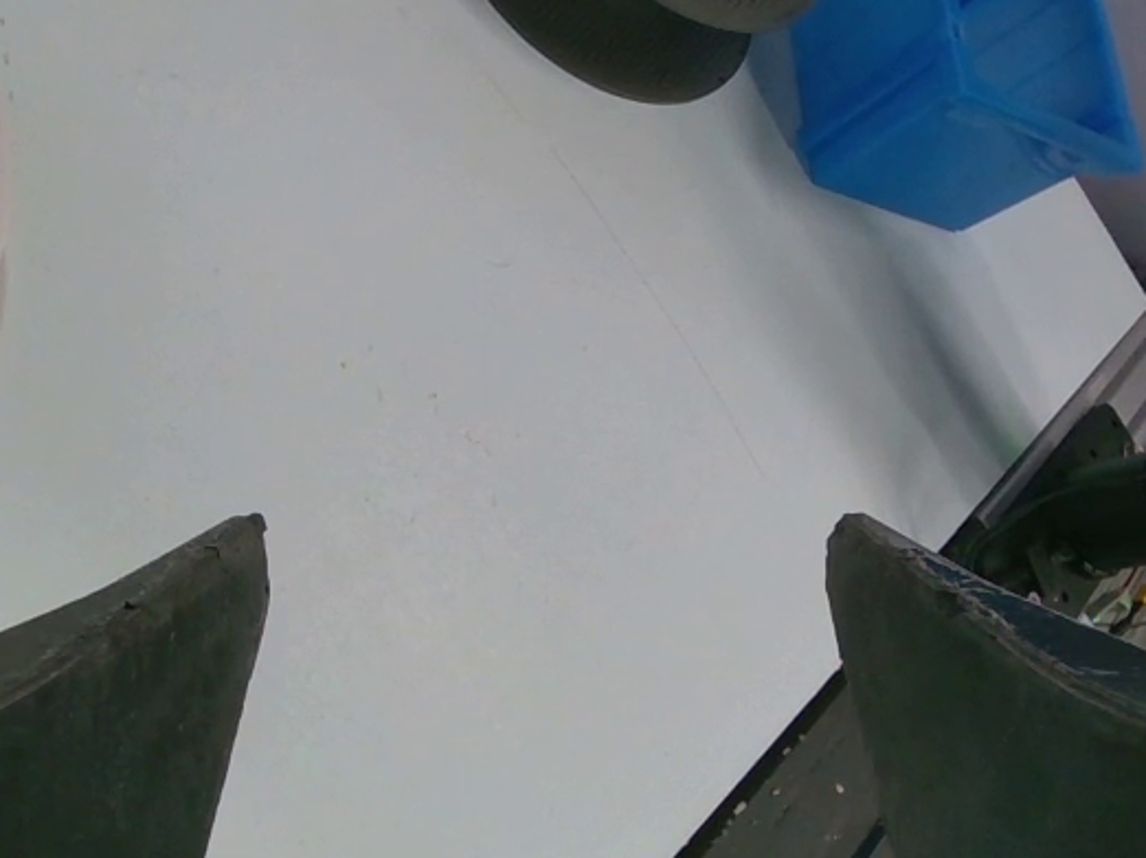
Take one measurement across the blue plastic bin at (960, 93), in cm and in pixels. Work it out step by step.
Physical size: about 18.0 cm
Opposite edges: (795, 58), (1116, 58)
Apparent size = 1116 - 795 = 321 px
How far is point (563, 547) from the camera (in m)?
0.39
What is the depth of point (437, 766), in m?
0.34
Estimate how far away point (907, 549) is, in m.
0.12
